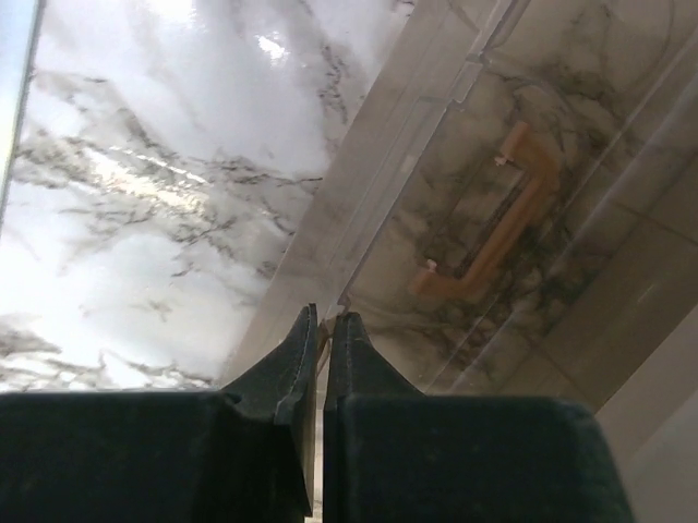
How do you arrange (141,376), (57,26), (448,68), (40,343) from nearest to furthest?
1. (57,26)
2. (448,68)
3. (40,343)
4. (141,376)

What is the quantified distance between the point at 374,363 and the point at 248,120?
0.558ft

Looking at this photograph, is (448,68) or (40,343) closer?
(448,68)

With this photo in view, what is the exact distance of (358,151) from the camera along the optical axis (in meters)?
0.244

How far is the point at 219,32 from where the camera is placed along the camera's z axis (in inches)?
7.78

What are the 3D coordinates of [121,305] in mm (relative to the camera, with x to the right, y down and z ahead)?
(-138, 23, 255)

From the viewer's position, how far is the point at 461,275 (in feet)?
1.007

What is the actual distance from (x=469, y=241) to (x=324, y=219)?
10.4cm

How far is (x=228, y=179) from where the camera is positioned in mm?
233

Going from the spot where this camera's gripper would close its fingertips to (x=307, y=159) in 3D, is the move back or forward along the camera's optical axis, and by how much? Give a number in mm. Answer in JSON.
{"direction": "forward", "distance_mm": 89}

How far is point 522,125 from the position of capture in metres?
0.260

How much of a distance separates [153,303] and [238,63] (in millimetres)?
148

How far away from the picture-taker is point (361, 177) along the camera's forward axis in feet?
0.827

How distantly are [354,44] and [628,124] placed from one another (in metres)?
0.192

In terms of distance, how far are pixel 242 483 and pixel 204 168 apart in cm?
20.7

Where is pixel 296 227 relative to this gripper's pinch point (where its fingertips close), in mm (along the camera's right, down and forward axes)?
(-27, -43, 108)

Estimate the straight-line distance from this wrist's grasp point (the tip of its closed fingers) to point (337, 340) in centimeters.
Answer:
3.6

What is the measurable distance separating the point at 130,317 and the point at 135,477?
0.261 metres

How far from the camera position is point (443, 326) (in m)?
0.327

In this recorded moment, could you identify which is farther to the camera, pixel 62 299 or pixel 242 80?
pixel 62 299

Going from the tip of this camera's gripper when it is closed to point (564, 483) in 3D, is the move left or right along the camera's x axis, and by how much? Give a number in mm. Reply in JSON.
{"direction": "right", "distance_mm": 21}

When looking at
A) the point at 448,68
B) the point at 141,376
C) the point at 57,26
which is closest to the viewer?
the point at 57,26

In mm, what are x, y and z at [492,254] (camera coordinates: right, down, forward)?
(100, -9, 304)

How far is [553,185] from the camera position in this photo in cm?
28.7

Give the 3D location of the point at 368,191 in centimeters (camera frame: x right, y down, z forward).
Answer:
(1.0, -4.6, 25.8)

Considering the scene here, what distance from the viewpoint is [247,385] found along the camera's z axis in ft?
0.269

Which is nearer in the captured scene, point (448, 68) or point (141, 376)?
point (448, 68)
